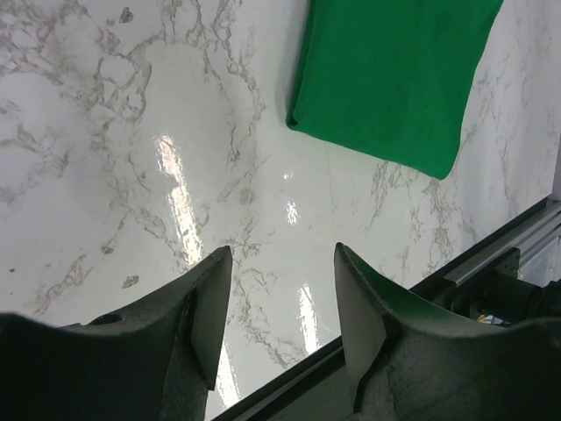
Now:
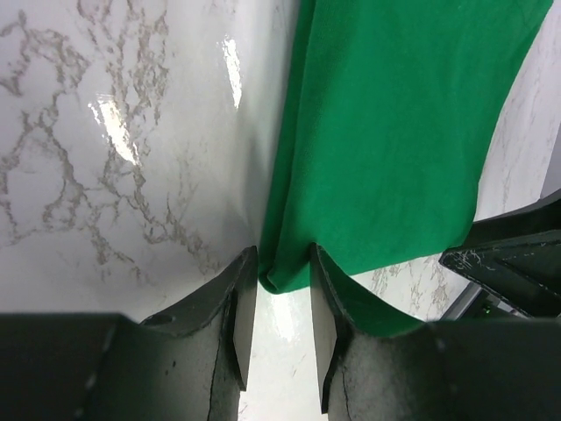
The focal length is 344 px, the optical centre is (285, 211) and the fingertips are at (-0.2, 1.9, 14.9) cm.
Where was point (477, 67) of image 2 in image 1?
[447, 25]
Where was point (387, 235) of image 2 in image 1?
[376, 120]
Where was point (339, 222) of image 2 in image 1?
[340, 91]
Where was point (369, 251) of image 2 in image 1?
[362, 124]
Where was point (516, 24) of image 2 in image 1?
[477, 0]
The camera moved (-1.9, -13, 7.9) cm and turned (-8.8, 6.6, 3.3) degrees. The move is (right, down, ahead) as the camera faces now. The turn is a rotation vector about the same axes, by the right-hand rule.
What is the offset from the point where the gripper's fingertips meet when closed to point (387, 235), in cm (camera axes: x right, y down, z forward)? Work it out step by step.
Match in image 1: (376, 120)
Lens distortion: small
Corrected for the turn = (376, 120) rotated by (8.8, -6.6, -3.3) degrees = (331, 59)
Parallax in y = 59 − 235 = -176 px
Pixels from centre = 59 − 211 = -152 px
Depth = (focal length × move down − pixels from centre × move ahead) ÷ parallax = (344 × (-13) − (-152) × 7.9) ÷ (-176) = (-4472 − (-1200.8)) ÷ (-176) = -3271.2 ÷ (-176) = 18.6 cm
Right of the camera = (x − centre x) × depth ÷ focal length = (387 − 285) × 18.6 ÷ 344 = 5.5 cm
Down from the camera = (y − centre y) × depth ÷ focal length = (235 − 211) × 18.6 ÷ 344 = 1.3 cm
Offset = (right, down, depth) − fingertips = (5.5, 1.3, 18.6) − (-0.2, 1.9, 14.9) = (5.7, -0.6, 3.7) cm
Between the fingers? no
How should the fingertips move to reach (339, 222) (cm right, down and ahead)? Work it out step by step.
Match in image 1: (340, 91)
Lens distortion: small
Corrected for the turn = (340, 91) rotated by (8.8, -6.6, -3.3) degrees = (293, 28)
Parallax in y = 28 − 222 = -194 px
Pixels from centre = 28 − 211 = -183 px
Depth = (focal length × move down − pixels from centre × move ahead) ÷ parallax = (344 × (-13) − (-183) × 7.9) ÷ (-194) = (-4472 − (-1445.7)) ÷ (-194) = -3026.3 ÷ (-194) = 15.6 cm
Right of the camera = (x − centre x) × depth ÷ focal length = (339 − 285) × 15.6 ÷ 344 = 2.4 cm
Down from the camera = (y − centre y) × depth ÷ focal length = (222 − 211) × 15.6 ÷ 344 = 0.5 cm
Offset = (right, down, depth) − fingertips = (2.4, 0.5, 15.6) − (-0.2, 1.9, 14.9) = (2.6, -1.4, 0.7) cm
Between the fingers? maybe
